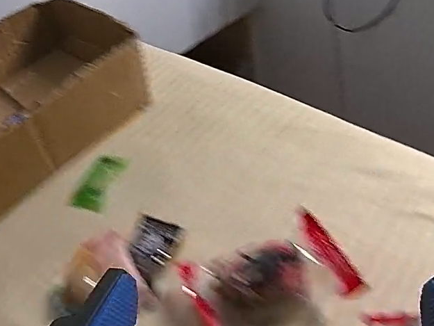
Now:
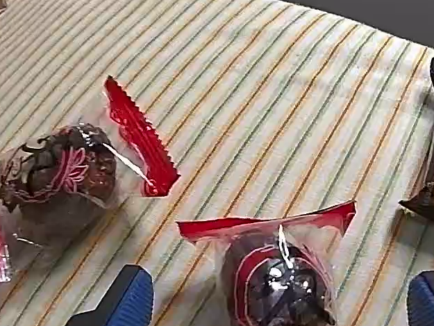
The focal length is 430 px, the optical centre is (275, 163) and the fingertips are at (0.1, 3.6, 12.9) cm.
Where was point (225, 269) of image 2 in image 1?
out of view
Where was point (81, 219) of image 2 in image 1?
[281, 309]
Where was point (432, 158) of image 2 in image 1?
out of view
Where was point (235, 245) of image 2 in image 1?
out of view
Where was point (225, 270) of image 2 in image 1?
out of view
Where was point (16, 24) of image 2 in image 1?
[171, 127]
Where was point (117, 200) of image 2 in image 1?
[310, 296]
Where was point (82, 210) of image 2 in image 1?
[282, 302]
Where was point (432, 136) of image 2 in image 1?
out of view
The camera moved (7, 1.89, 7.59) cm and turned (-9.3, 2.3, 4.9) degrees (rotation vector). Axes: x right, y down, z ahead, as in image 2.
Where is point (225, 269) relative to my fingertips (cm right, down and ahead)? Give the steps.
Match in image 1: out of view, so can't triangulate
Depth by eye: about 11.3 cm
Right of the camera = (x - centre x) * depth / focal length = (225 - 275) * 11.3 / 430 = -1.3 cm
Down from the camera = (y - centre y) * depth / focal length = (269 - 163) * 11.3 / 430 = 2.8 cm
From the fingertips = (right, down, depth) - fingertips = (-1.3, 2.8, 11.3) - (0.1, 3.6, 12.9) = (-1.4, -0.8, -1.6) cm
Between the fingers? maybe
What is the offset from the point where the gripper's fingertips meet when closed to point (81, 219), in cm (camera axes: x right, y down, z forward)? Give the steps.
Match in image 1: (281, 309)
Lens distortion: too large to triangulate
Depth by eye: about 14.1 cm
Right of the camera: about -6.9 cm
Down from the camera: about 2.0 cm
From the fingertips = (right, down, depth) - fingertips = (-6.9, 2.0, 14.1) - (0.1, 3.6, 12.9) = (-7.0, -1.6, 1.2) cm
Between the fingers? no
